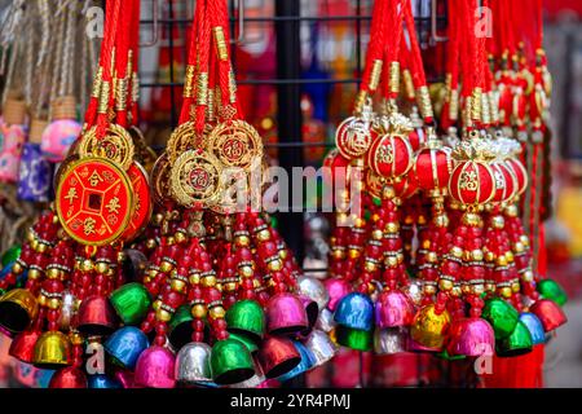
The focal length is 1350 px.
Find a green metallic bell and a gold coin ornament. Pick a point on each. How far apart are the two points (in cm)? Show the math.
Green metallic bell: at (230, 362), depth ~ 63.0 cm
Gold coin ornament: at (95, 201), depth ~ 65.4 cm
Offset across the image ~ 10.1 cm
Depth offset = 65.4 - 63.0 = 2.4 cm
Straight-line distance = sqrt(offset across the image**2 + depth offset**2) = sqrt(10.1**2 + 2.4**2) = 10.4 cm
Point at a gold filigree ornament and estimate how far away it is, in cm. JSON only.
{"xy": [197, 179], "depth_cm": 65.9}
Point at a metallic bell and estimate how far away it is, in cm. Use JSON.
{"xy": [471, 338], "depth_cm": 66.7}
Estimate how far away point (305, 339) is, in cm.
68.0
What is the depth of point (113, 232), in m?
0.652
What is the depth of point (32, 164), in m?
0.774
